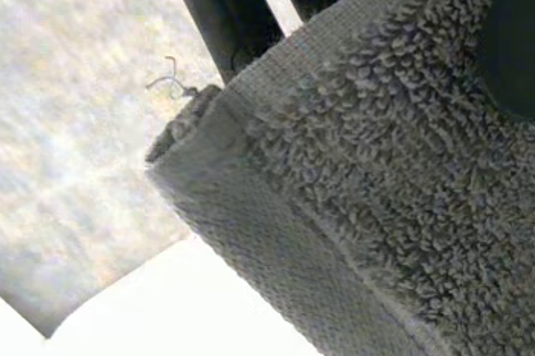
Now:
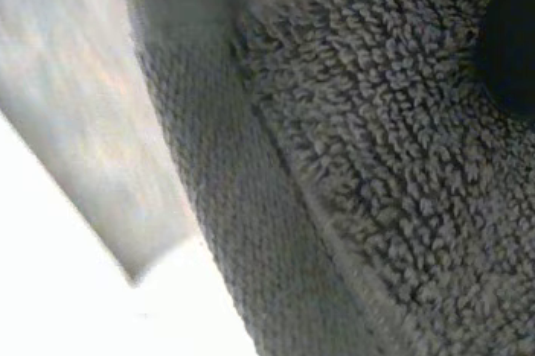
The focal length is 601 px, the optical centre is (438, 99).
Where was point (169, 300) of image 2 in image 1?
[84, 354]
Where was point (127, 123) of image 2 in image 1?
[23, 188]
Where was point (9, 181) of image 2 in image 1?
out of view
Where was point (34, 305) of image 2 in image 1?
out of view
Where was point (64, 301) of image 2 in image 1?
out of view
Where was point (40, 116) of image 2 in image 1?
out of view
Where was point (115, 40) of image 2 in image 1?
[1, 111]
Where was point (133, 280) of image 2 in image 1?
[44, 335]
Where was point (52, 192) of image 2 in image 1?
out of view
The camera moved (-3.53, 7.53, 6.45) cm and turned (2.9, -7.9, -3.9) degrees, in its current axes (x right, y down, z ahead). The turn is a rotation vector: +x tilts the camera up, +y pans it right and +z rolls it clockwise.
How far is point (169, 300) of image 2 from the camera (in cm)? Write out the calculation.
Same point in image 1: (84, 354)
Lens distortion: too large to triangulate
Depth by eye ~ 56.7 cm
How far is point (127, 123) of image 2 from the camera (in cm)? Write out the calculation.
Same point in image 1: (23, 188)
Lens distortion: too large to triangulate
Depth by eye ~ 61.5 cm
